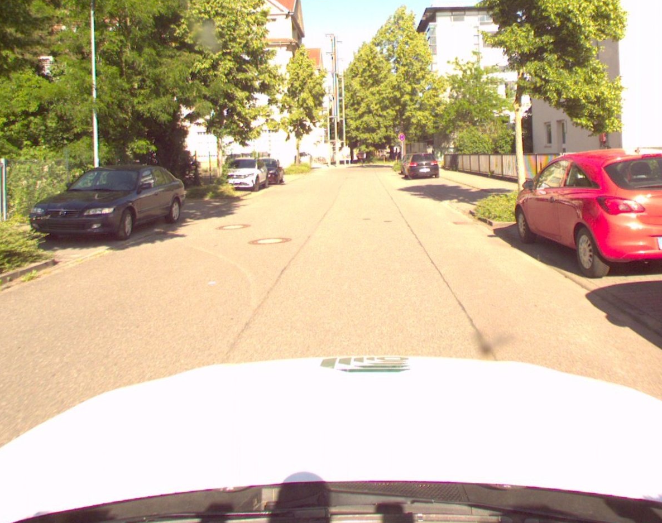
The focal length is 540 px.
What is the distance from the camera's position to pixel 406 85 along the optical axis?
40.8 meters

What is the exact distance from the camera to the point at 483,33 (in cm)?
1130

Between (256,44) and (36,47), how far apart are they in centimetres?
1297

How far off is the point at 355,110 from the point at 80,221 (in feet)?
193

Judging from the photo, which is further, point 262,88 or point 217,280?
point 262,88

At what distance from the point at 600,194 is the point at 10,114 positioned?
19181 mm

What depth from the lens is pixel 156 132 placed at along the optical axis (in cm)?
2266

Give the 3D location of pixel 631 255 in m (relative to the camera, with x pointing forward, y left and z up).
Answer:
(5.91, -3.31, 0.06)

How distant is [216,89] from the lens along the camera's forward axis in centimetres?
1905

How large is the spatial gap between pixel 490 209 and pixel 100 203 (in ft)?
25.6

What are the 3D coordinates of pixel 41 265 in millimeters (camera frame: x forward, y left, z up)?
(8202, 4168, -6)

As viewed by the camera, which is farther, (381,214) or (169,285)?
(381,214)

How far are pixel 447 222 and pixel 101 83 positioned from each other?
12.2 m

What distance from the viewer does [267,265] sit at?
301 inches

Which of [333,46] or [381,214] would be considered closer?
[381,214]

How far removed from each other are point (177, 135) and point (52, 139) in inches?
237

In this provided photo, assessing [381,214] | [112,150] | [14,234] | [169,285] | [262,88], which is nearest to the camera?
[169,285]

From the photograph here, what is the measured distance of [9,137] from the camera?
1825 cm

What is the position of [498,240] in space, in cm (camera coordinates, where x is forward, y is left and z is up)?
(932, -289, 37)

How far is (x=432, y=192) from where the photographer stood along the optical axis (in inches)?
786

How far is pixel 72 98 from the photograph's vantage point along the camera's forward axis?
20.0 m

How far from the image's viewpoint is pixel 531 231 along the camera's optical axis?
8554 millimetres

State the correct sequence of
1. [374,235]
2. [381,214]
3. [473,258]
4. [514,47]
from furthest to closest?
1. [381,214]
2. [514,47]
3. [374,235]
4. [473,258]
